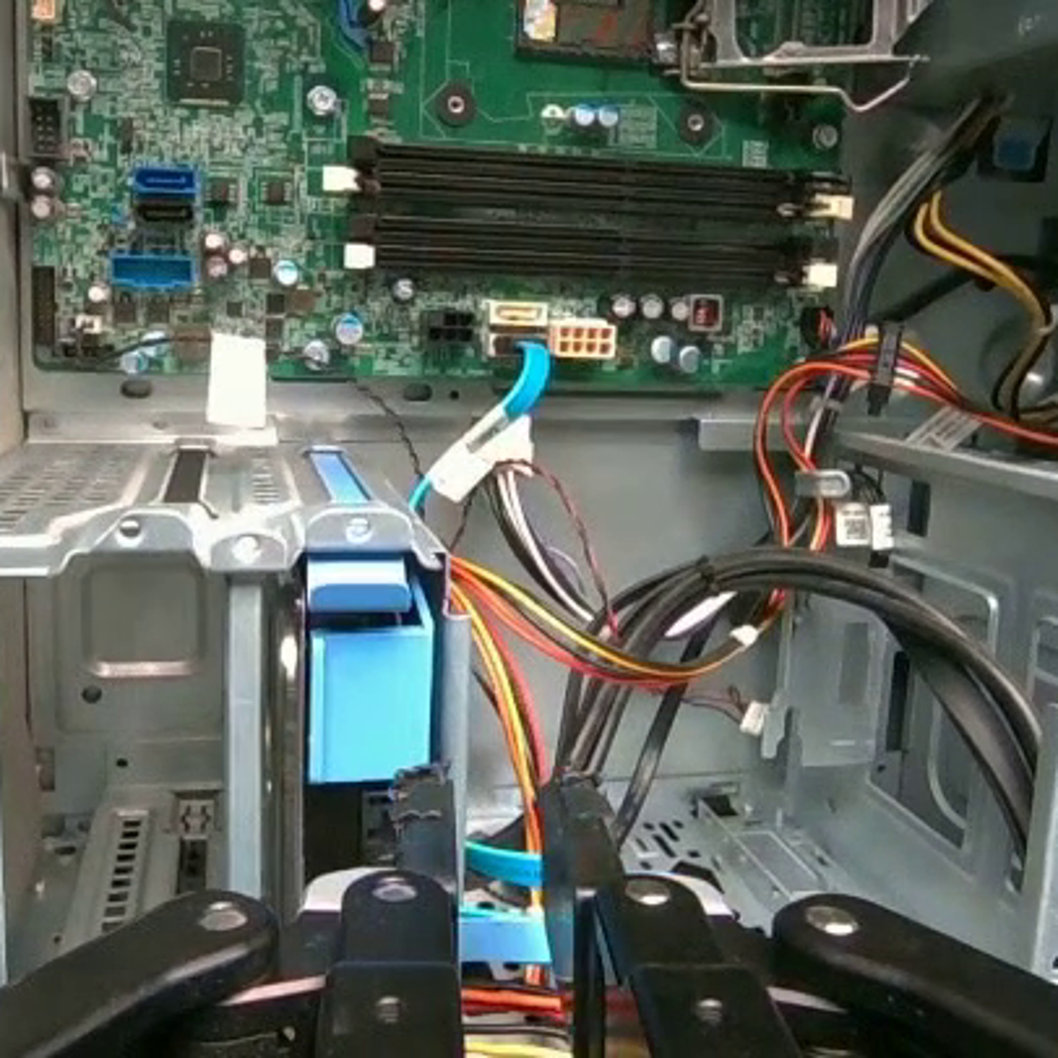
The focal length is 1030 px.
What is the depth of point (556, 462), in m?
0.342
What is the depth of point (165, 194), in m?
0.291
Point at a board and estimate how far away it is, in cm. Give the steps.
Pixel: (201, 53)
Opposite edges: (29, 99), (775, 99)
Size in the image = 775 - 29 = 746 px
Real size: about 22.1 cm
Depth = focal length * real size / size in the image = 1030 * 22.1 / 746 = 30.5 cm
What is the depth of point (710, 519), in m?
0.356
